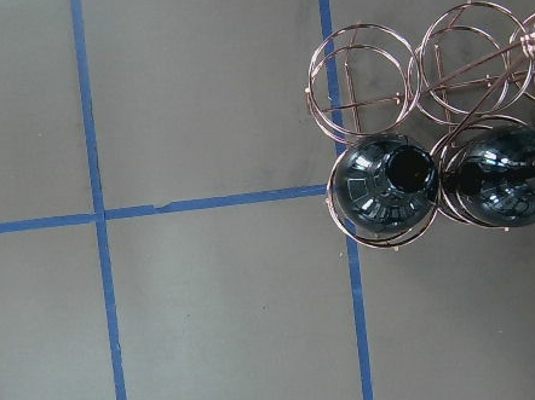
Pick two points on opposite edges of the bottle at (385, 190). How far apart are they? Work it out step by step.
Actual size ≈ 6.8 cm
Endpoints: (385, 134), (385, 233)
Apparent size = 233 - 134 = 99 px
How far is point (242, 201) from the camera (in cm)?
55.1
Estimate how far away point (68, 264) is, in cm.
55.7
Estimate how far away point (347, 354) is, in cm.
55.2
